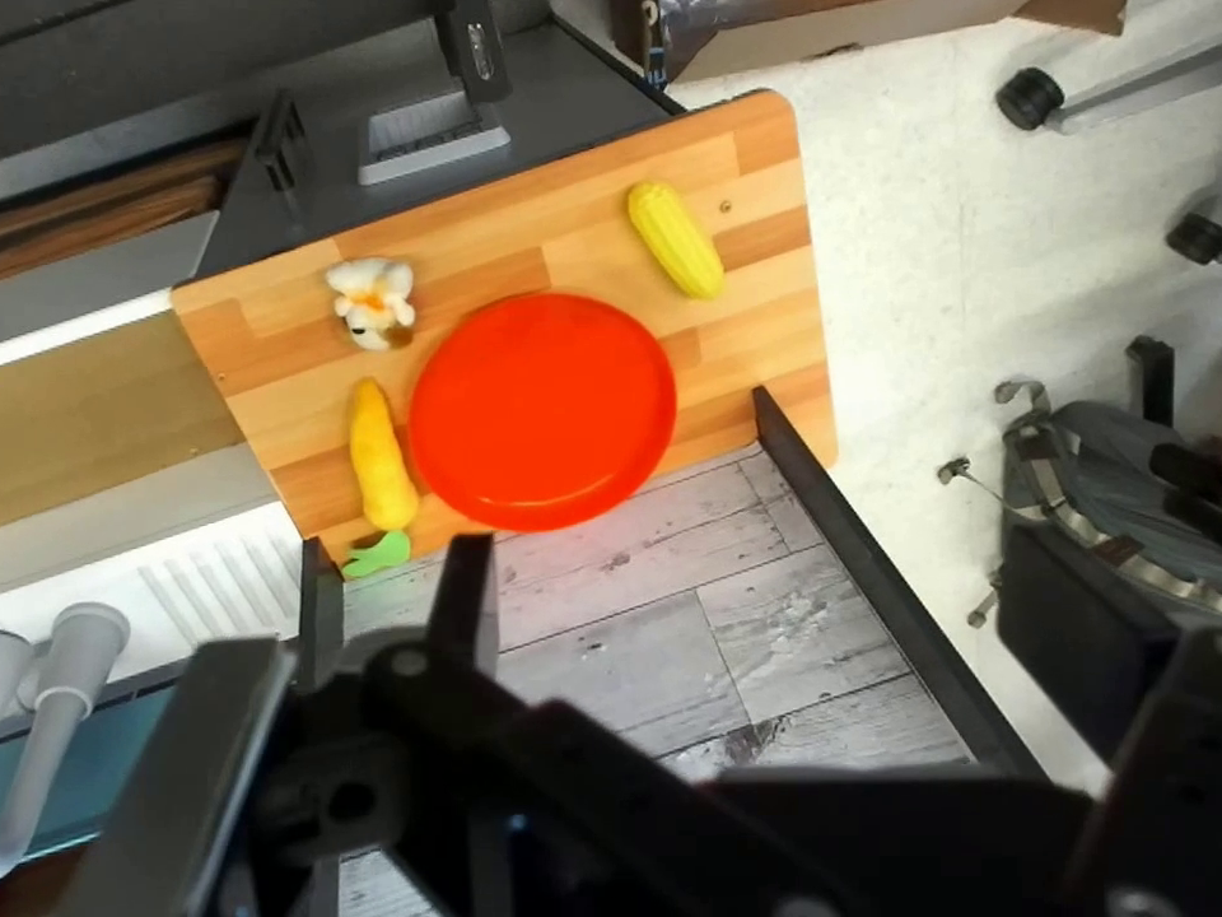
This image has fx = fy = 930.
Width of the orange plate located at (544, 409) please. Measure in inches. 7.1 inches
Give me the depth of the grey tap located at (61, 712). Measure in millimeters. 600 millimeters
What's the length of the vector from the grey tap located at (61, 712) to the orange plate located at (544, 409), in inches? 14.4 inches
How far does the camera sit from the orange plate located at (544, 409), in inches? 24.9 inches
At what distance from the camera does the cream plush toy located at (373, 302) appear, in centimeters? 55.2 centimeters
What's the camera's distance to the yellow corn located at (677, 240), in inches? 22.8 inches
